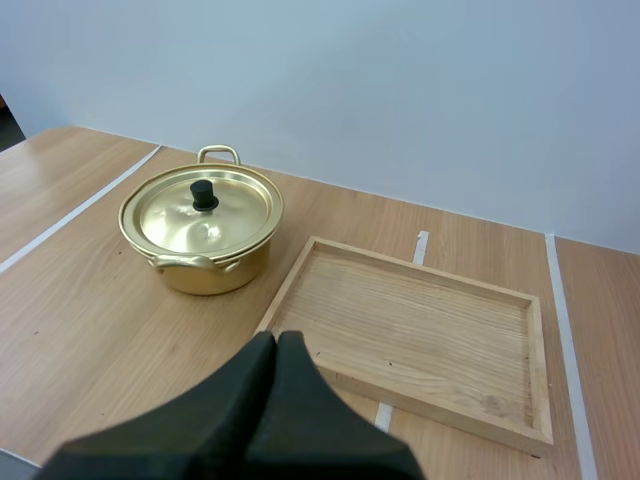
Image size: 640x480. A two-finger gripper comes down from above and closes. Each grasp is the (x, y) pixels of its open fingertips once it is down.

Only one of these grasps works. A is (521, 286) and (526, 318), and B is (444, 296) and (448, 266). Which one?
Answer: B

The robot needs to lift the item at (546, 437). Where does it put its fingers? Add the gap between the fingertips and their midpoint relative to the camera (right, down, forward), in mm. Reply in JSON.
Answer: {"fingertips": [[375, 416], [390, 364]], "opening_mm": 49, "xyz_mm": [52, 124, 330]}

